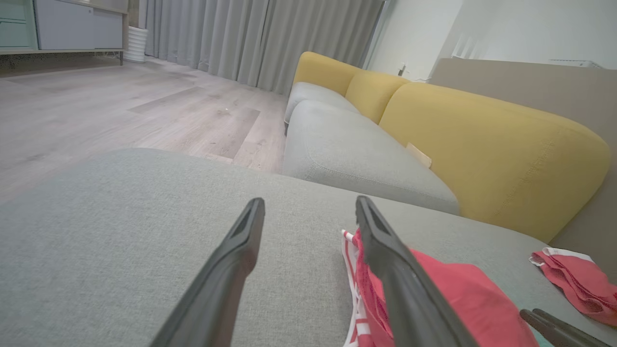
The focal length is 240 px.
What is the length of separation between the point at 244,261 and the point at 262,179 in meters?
0.361

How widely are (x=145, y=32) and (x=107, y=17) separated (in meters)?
0.678

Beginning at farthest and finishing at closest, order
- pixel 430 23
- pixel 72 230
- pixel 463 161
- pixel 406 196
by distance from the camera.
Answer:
pixel 430 23, pixel 463 161, pixel 406 196, pixel 72 230

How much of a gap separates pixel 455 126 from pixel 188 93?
7.066 ft

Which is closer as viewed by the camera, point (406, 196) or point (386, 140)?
point (406, 196)

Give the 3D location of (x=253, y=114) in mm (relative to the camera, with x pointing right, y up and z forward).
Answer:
(-506, 646, 2188)

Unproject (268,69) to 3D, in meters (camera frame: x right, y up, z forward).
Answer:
(-0.592, 1.702, 3.472)

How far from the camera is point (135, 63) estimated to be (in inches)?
101.89

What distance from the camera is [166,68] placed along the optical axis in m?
2.841

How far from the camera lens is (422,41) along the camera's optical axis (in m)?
1.975

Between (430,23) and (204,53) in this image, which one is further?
(204,53)

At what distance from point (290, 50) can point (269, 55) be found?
1.057ft

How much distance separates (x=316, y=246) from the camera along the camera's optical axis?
11.71 inches

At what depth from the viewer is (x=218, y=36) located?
10.569 feet

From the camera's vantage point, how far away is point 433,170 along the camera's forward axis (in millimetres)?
1012

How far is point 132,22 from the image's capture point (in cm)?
252.1

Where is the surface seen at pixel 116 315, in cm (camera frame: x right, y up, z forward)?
(-14.7, -10.1, 17.3)

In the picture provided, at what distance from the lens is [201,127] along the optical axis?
1540 mm

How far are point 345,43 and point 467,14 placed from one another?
2077 mm

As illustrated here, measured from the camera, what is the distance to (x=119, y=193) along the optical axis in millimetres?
292

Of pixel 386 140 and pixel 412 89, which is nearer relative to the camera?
pixel 386 140

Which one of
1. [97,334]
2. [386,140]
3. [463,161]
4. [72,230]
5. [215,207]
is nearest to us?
[97,334]

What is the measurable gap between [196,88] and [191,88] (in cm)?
10.6
